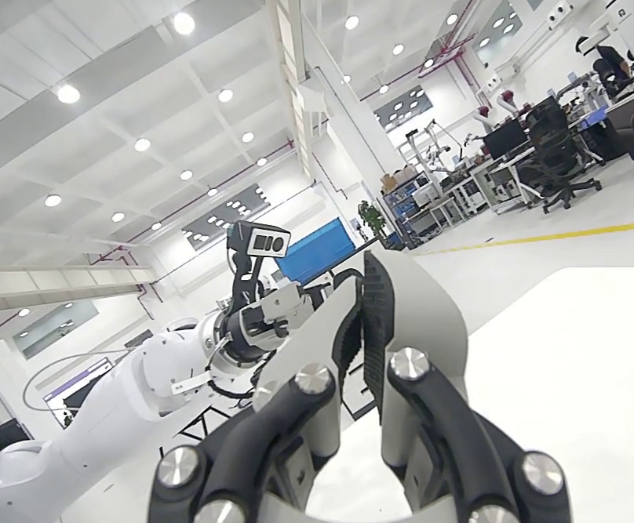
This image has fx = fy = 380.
### Which has the lower depth value, the spot at pixel (342,1) or the spot at pixel (253,86)?
Options: the spot at pixel (253,86) | the spot at pixel (342,1)
the spot at pixel (342,1)

### depth check: the spot at pixel (3,15) vs the spot at pixel (81,317), which is farther
Options: the spot at pixel (81,317) | the spot at pixel (3,15)
the spot at pixel (81,317)

### Tell me the distance between the spot at pixel (3,15) and the spot at pixel (253,86).
Options: 0.8 m | 1.5 m | 2.8 m
2.8 m

### Is the gap between the camera and the spot at pixel (569,235) smaller than 1.5 m?
Options: No | Yes
No

